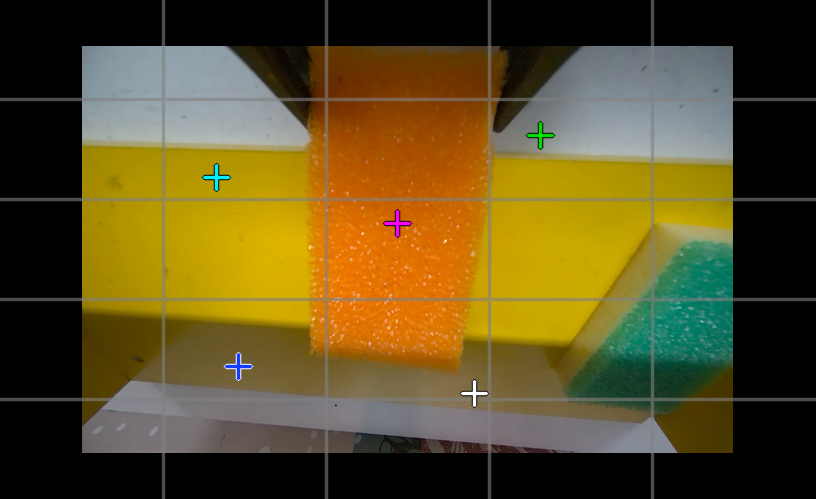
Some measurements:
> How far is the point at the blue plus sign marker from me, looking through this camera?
Depth: 0.198 m.
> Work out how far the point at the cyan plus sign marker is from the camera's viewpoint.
The depth is 0.113 m.
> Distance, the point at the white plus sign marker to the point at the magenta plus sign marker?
About 0.175 m.
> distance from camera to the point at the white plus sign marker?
The camera is 0.196 m from the point at the white plus sign marker.
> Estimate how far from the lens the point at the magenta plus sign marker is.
Close to 0.087 m.
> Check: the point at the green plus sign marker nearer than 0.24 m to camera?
yes
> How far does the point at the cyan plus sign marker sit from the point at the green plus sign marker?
Straight line: 0.156 m.
